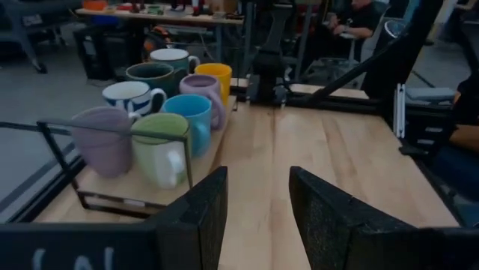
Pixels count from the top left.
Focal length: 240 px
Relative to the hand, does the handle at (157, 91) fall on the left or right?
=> left
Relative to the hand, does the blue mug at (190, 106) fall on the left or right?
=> left
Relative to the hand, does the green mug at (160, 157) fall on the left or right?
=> left
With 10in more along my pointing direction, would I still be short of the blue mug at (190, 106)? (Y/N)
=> Y
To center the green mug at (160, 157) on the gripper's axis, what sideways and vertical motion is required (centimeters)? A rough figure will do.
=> left: 12cm, down: 9cm
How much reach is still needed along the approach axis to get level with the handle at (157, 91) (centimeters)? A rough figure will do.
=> 39cm
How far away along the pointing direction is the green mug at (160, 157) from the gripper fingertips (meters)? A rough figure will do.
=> 0.21m
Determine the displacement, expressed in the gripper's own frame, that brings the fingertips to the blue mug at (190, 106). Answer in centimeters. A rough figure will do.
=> left: 11cm, down: 5cm, forward: 36cm
